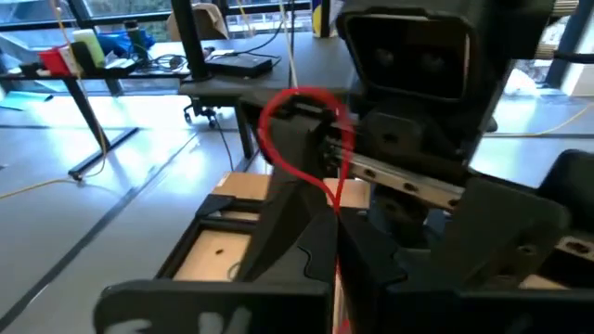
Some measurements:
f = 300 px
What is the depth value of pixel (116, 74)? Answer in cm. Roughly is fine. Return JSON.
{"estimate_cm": 171}
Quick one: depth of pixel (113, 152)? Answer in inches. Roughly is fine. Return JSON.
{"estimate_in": 104}
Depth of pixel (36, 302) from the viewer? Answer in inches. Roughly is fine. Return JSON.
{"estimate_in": 57}
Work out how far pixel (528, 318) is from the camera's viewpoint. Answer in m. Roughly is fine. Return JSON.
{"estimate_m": 0.03}
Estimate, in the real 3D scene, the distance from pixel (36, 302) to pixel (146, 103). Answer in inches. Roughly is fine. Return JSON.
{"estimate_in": 99}
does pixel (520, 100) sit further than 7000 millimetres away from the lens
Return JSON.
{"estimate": false}
